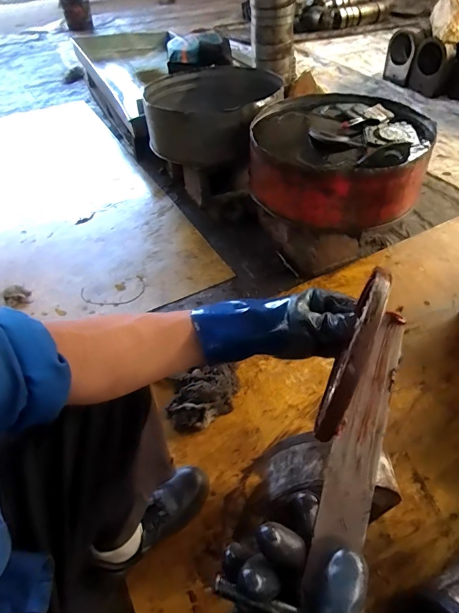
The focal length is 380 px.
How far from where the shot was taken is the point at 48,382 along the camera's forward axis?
1.206ft

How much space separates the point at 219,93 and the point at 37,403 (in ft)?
4.984

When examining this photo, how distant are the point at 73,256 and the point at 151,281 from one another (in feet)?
1.031

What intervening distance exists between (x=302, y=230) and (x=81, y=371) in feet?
2.926

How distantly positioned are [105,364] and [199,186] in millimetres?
1130

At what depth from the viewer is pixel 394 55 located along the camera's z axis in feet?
7.203

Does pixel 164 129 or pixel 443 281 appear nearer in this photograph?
pixel 443 281

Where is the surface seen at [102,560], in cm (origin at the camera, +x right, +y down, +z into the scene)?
(-21.6, 43.1, 64.9)

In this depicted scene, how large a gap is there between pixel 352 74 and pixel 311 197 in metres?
1.747

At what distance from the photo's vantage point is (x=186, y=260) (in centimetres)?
129.5

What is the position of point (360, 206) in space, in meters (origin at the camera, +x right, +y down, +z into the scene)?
(0.344, -0.263, 1.003)

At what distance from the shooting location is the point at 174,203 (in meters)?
1.491

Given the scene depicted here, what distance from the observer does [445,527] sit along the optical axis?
762 mm

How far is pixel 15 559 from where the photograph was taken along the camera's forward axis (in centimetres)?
39.5

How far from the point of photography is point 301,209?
42.58 inches

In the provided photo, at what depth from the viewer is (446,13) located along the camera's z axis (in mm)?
1903

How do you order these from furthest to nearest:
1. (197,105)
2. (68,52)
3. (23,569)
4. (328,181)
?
(68,52) → (197,105) → (328,181) → (23,569)

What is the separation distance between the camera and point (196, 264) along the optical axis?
4.190 ft

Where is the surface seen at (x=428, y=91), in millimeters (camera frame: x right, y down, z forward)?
(1085, -1172, 2082)

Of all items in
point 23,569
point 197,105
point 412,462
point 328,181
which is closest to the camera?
point 23,569

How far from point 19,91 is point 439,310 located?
2289 millimetres

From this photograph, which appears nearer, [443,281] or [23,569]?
[23,569]

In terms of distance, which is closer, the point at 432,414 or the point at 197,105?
the point at 432,414
